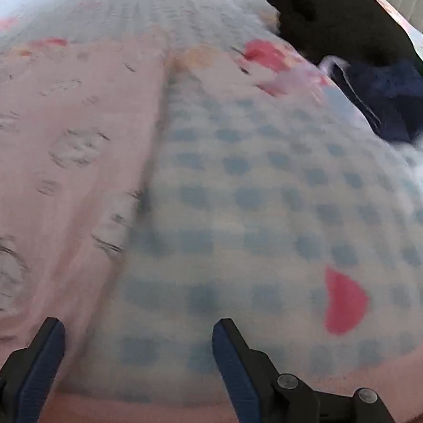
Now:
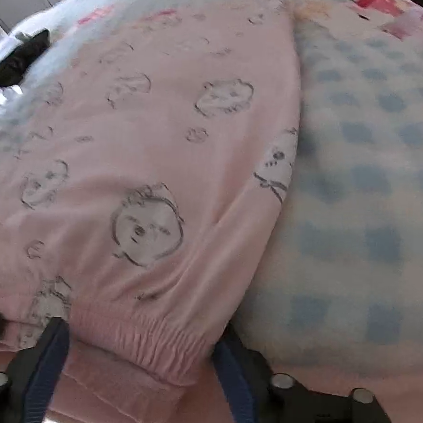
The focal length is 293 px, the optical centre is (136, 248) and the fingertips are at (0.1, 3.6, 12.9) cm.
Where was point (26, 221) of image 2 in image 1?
out of view
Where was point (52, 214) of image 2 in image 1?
out of view
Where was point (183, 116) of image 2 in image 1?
[40, 164]
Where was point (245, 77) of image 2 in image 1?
[104, 129]
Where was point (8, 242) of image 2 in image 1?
out of view
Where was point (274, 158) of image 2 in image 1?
[111, 219]
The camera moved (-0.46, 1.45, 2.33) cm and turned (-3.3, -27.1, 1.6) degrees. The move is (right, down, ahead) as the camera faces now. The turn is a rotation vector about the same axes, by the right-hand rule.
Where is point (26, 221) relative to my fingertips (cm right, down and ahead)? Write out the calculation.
Same point in image 1: out of view, so can't triangulate
Estimated depth ≈ 16.3 cm
Right of the camera ≈ -6.4 cm
Down from the camera ≈ -1.6 cm
From the fingertips = (right, down, depth) − fingertips = (-6.4, -1.6, 16.3) − (0.1, 3.6, 12.9) = (-6.5, -5.2, 3.4) cm
Between the fingers? no
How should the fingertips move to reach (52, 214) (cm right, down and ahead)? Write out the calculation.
Same point in image 1: out of view, so can't triangulate
Estimated depth ≈ 15.6 cm
Right of the camera ≈ -4.6 cm
Down from the camera ≈ -1.9 cm
From the fingertips = (right, down, depth) − fingertips = (-4.6, -1.9, 15.6) − (0.1, 3.6, 12.9) = (-4.7, -5.5, 2.7) cm
Between the fingers? no
